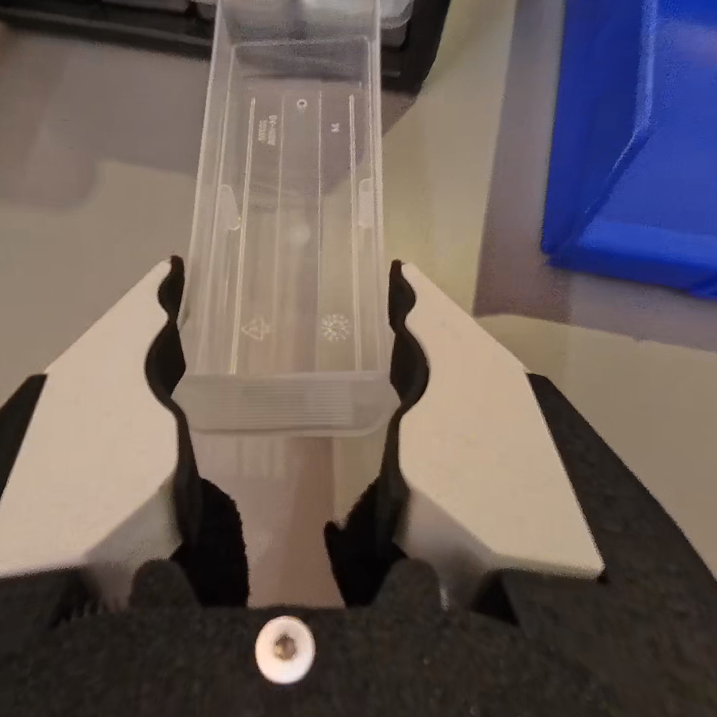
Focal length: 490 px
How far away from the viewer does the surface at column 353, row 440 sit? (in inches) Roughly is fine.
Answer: 9 in or so.
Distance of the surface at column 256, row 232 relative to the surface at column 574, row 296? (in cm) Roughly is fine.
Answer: Roughly 17 cm.
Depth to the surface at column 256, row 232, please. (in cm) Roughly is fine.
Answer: 18 cm.
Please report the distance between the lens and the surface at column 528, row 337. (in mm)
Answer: It's 254 mm away.
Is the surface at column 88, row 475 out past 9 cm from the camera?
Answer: no
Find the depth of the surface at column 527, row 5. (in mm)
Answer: Around 287 mm.
